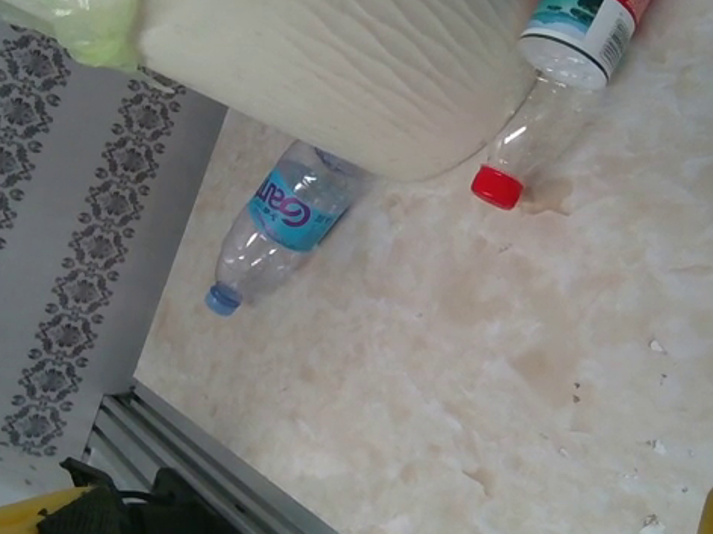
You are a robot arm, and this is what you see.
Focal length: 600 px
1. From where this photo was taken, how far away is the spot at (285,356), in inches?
roughly 21.9 in
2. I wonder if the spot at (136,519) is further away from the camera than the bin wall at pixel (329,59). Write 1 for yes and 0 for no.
1
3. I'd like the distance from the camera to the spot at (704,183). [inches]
roughly 12.7 in
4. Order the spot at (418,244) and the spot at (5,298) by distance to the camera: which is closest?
the spot at (418,244)
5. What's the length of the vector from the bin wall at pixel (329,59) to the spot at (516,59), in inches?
roughly 5.3 in
